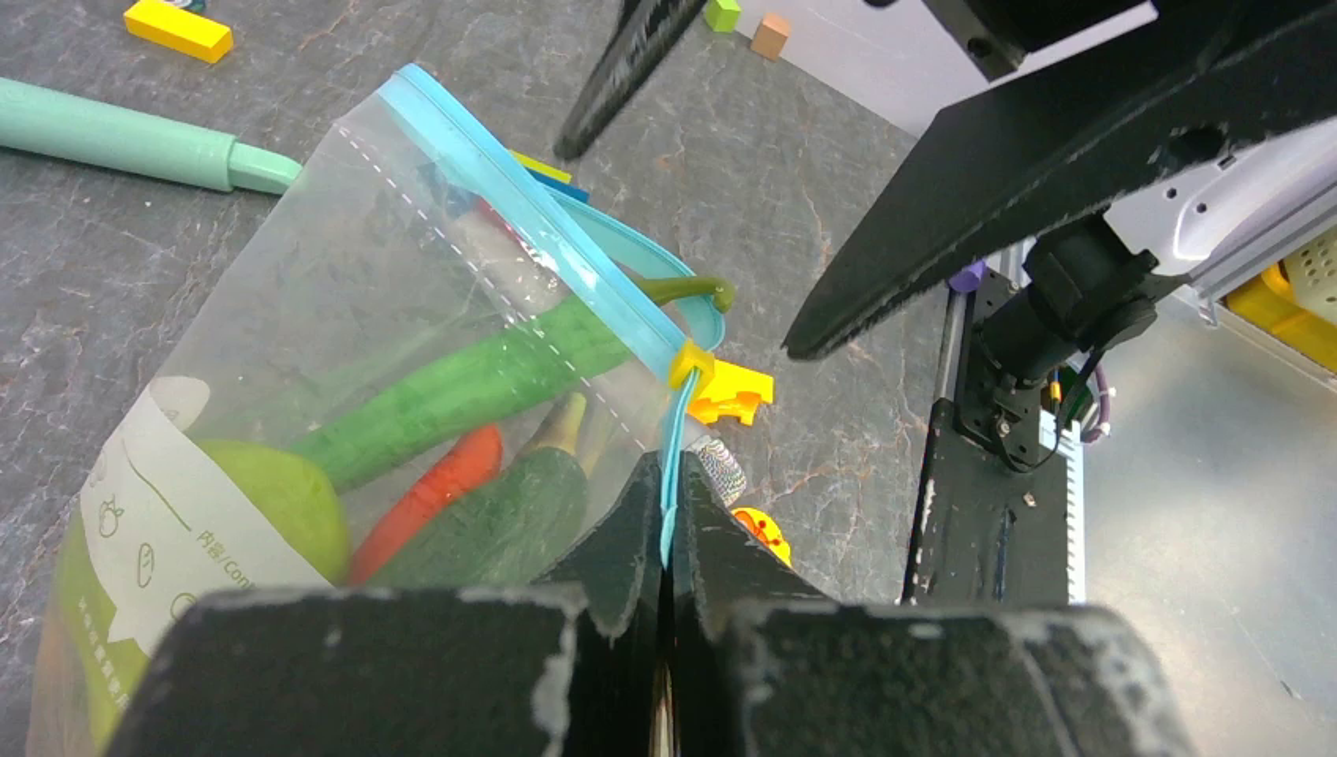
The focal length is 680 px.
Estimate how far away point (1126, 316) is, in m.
0.451
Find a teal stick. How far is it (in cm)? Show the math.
Location: (57, 125)
Edge pixels: (138, 172), (152, 115)
Span in the image = √((152 − 138)² + (172 − 115)²) = 59 px
Real span ≈ 3.1 cm
Depth = focal length × real span / span in the image = 680 × 3.1 / 59 = 35.7 cm
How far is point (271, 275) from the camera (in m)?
0.192
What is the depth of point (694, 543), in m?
0.092
